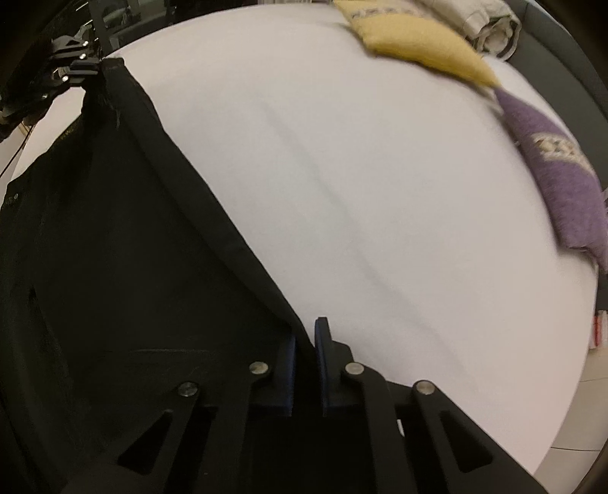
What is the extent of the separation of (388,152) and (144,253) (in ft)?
0.75

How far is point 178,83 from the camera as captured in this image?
232mm

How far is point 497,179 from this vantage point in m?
0.22

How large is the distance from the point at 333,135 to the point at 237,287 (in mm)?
169

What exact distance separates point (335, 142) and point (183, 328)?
0.659ft

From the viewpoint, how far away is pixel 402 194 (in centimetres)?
18.4

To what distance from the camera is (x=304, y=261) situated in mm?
157

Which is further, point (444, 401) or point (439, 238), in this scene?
point (439, 238)

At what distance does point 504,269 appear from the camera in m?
0.17

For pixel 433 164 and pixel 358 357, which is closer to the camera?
pixel 358 357

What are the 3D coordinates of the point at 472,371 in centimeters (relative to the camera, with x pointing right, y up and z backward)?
(13.4, -8.5, -13.6)

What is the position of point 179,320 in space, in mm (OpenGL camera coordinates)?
(-79, -35, -131)

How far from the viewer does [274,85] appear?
231 mm

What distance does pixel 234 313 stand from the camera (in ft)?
0.44

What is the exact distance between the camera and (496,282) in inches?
6.49

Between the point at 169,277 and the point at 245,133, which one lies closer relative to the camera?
the point at 169,277

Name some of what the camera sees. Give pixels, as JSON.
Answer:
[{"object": "yellow pillow", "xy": [418, 42]}, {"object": "pants", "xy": [114, 228]}]

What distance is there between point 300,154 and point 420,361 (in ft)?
0.63
